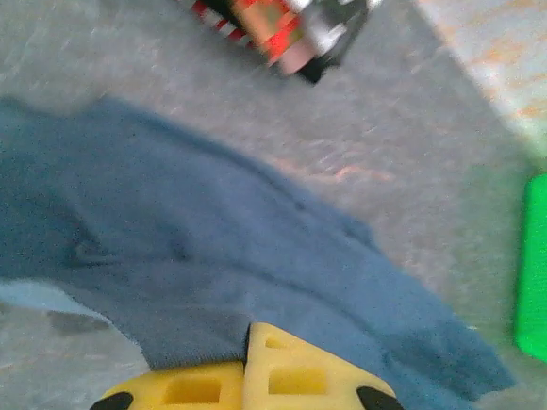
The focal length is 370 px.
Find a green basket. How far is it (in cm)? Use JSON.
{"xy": [531, 323], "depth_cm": 58.6}
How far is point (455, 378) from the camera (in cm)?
48.0
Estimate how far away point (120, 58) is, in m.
0.277
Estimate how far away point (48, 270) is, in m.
0.233
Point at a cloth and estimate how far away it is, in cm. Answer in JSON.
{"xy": [171, 234], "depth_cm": 28.0}
